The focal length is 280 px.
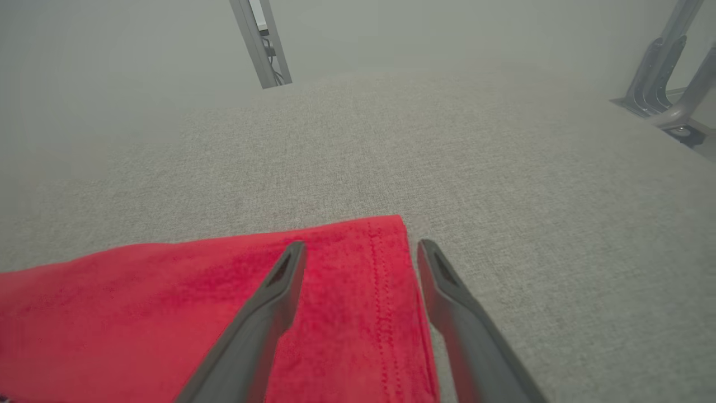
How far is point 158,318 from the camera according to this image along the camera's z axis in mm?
129

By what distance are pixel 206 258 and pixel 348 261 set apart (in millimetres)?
74

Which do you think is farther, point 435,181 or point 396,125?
point 396,125

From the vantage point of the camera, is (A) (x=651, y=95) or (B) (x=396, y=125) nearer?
(B) (x=396, y=125)

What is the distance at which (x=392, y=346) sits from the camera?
10.5 centimetres

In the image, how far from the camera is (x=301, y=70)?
609 mm

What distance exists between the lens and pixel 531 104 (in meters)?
0.237

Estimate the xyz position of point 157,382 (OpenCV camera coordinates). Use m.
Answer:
(-0.084, 0.066, 0.111)

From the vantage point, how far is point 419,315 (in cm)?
11.1

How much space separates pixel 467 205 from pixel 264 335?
0.439 feet

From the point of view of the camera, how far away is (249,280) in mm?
134

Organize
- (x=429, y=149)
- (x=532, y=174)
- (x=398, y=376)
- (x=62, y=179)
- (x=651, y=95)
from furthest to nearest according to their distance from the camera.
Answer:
(x=651, y=95) → (x=62, y=179) → (x=429, y=149) → (x=532, y=174) → (x=398, y=376)

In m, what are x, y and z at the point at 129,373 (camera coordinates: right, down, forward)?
(-0.099, 0.064, 0.114)

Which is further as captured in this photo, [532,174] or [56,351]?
[532,174]

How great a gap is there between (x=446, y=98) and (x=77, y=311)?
30.2cm

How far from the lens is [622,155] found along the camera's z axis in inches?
7.24

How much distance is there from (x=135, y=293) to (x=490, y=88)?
1.045 feet

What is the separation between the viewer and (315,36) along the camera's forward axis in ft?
1.875

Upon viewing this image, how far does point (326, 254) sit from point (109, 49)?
72.7 cm

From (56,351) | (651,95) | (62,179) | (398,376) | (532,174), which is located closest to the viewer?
(398,376)

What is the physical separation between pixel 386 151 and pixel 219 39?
56.2 centimetres

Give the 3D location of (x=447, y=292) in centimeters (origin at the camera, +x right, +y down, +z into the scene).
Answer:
(2.6, 2.0, 8.2)

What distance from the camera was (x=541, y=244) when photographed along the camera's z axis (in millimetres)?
142
